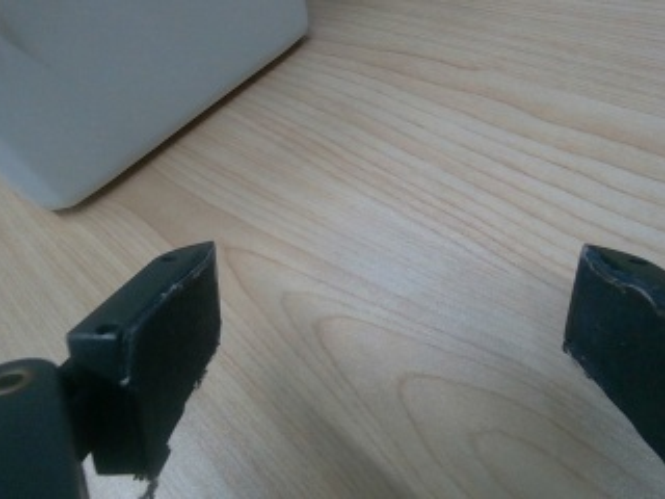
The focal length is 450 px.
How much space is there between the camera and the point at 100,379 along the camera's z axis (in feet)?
0.22

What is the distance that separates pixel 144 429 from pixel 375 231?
9.7cm

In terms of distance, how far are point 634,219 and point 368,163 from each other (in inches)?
3.51

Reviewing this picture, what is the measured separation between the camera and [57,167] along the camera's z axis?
0.553 ft

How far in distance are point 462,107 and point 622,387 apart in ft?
0.43

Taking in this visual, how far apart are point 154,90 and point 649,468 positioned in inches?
7.83

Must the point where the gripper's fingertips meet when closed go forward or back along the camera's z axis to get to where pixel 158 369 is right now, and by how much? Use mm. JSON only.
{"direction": "back", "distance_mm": 39}

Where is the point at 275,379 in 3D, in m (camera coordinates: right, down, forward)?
(-0.016, 0.036, 0.125)

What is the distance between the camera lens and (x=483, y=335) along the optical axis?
12.0 centimetres

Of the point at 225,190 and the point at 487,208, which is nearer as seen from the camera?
the point at 487,208

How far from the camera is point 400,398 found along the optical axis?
0.377ft

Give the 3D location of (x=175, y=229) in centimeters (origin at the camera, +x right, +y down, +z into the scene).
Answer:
(-5.8, -0.7, 17.0)

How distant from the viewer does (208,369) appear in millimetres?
131

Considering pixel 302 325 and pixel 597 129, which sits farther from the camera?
pixel 597 129

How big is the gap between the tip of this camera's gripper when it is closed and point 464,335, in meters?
0.03

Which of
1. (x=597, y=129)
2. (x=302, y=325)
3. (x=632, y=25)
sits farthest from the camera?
(x=632, y=25)

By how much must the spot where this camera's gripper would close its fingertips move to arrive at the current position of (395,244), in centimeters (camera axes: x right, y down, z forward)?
(0.8, -0.8, 3.2)

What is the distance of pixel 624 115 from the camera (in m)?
0.16

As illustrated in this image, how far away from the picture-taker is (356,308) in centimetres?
13.3

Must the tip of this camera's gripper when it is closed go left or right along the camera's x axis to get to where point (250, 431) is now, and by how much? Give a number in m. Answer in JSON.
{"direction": "left", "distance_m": 0.034}

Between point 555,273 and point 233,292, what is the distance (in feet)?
0.32

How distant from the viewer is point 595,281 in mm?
82

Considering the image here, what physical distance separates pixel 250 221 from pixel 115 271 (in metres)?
0.05

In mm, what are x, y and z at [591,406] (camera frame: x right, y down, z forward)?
(61, 37, 104)

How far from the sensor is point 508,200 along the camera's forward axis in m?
0.15

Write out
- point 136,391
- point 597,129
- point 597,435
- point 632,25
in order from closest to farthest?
point 136,391 → point 597,435 → point 597,129 → point 632,25
